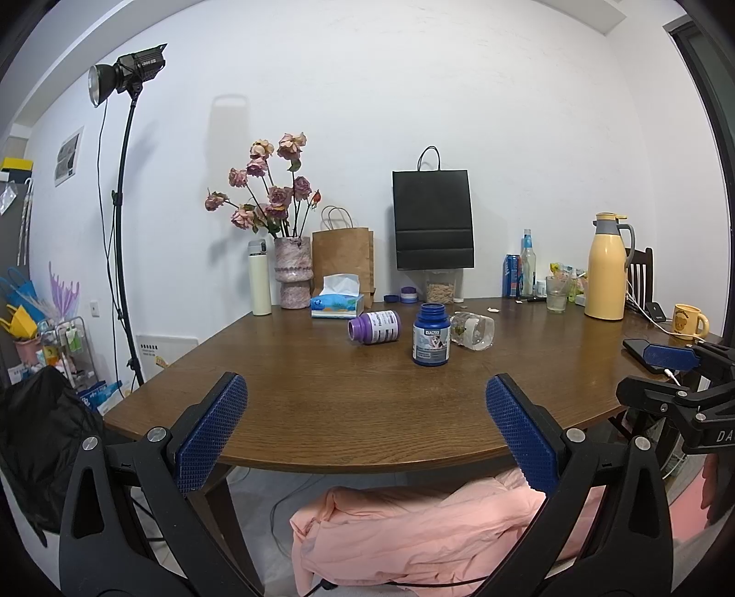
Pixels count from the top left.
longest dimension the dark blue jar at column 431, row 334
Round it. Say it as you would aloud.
Four inches
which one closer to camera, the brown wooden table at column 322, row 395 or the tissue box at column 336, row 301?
The brown wooden table
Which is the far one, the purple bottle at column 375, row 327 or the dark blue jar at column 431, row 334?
The purple bottle
